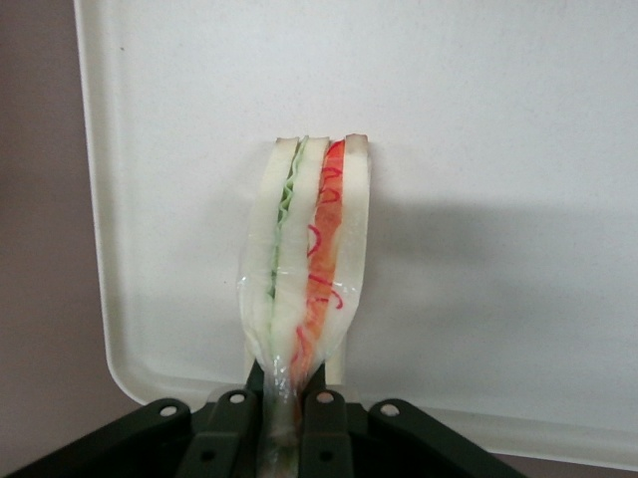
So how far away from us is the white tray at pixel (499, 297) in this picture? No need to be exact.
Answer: Approximately 220 millimetres.
